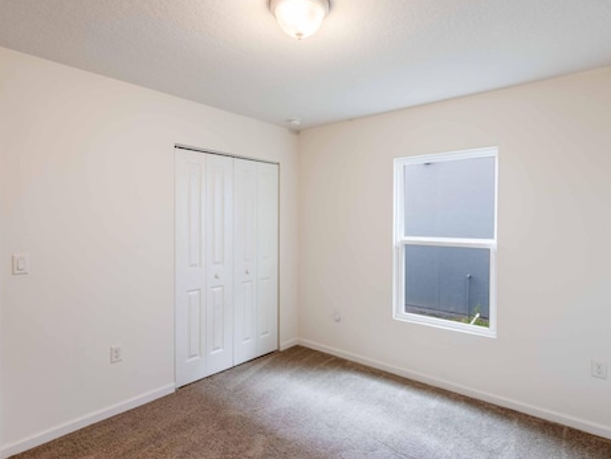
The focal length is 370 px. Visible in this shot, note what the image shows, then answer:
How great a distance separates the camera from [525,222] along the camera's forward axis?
9.10 feet

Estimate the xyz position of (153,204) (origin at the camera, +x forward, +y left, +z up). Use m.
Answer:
(2.98, 1.22, 0.20)

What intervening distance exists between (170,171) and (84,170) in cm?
65

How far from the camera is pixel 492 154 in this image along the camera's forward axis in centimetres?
297

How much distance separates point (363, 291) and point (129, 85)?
272 centimetres

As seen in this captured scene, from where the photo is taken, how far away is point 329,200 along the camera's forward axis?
13.0ft

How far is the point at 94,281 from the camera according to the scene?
2.66 metres

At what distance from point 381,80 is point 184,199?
6.16ft

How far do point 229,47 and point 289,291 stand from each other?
273cm

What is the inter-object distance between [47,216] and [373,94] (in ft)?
8.21

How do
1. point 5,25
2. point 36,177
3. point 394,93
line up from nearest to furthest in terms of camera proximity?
point 5,25, point 36,177, point 394,93

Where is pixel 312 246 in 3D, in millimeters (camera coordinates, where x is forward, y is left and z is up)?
(4155, -77, -182)

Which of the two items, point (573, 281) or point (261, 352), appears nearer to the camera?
point (573, 281)

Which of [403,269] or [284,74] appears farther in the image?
[403,269]

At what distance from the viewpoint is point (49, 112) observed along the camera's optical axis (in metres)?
2.42

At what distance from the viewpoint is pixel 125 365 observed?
283 cm

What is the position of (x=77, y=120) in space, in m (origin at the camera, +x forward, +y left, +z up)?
(2.55, 1.56, 0.75)

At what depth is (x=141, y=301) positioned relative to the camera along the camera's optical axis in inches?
115

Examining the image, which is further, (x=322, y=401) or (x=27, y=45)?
(x=322, y=401)

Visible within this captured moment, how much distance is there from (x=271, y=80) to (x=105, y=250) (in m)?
1.72

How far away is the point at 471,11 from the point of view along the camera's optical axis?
69.9 inches

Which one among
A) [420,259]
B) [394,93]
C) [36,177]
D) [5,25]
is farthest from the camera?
[420,259]

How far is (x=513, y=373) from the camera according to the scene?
2838 mm
